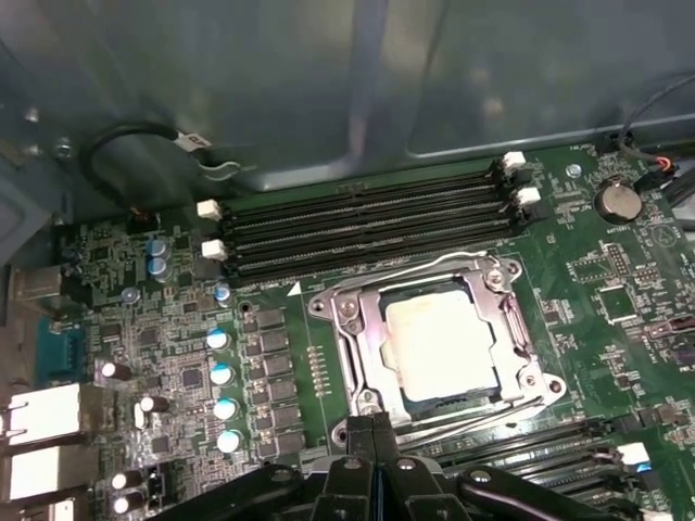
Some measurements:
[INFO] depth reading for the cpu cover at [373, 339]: 18.5 centimetres
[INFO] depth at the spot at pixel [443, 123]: 19.6 centimetres
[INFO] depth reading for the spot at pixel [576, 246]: 21.2 centimetres
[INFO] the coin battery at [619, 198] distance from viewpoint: 21.6 centimetres
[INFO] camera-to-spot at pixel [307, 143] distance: 19.4 centimetres
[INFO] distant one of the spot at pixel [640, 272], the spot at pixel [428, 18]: the spot at pixel [640, 272]
